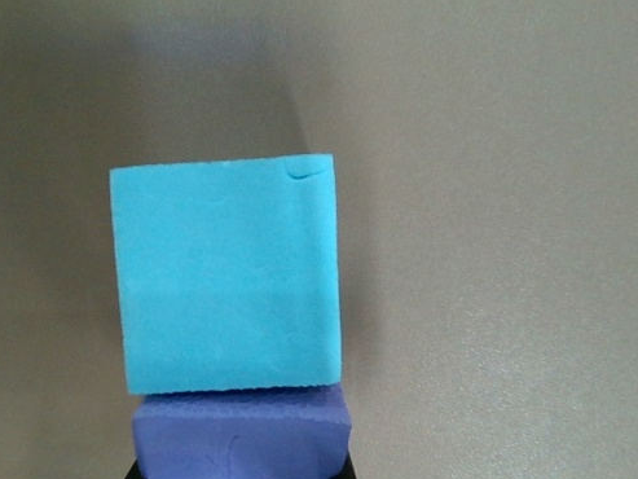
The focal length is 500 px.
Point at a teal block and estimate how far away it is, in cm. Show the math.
Pixel: (228, 275)
Edges: (221, 162), (232, 388)
Apparent size = √((232 − 221)² + (388 − 162)²) = 226 px
Actual size ≈ 5.9 cm
Depth = focal length × actual size ÷ apparent size = 500 × 5.9 ÷ 226 = 13.1 cm
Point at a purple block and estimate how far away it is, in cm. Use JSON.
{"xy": [240, 465], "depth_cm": 13.1}
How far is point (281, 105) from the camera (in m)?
0.186
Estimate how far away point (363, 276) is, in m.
0.187
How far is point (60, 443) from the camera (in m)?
0.211
